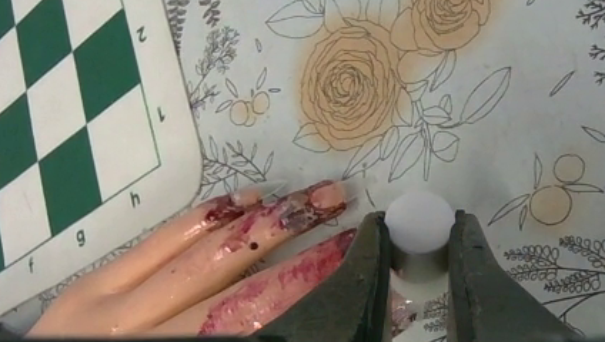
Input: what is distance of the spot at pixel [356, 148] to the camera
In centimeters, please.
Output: 19.8 centimeters.
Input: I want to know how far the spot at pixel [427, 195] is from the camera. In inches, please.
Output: 5.3 inches.
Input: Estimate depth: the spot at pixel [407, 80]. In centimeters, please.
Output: 18.8 centimeters.
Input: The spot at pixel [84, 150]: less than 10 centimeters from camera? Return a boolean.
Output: False
